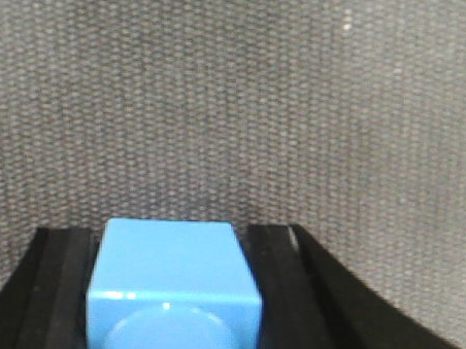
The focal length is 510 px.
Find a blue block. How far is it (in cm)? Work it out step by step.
Position in the image: (168, 274)
Endpoints: (86, 305), (262, 305)
Apparent span = 262 - 86 = 176 px
Real span ≈ 2.9 cm
Distance from the camera = focal length * real span / apparent span = 510 * 2.9 / 176 = 8.4 cm
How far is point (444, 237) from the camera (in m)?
0.128
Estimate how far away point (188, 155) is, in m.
0.125
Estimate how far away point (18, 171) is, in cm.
12.7
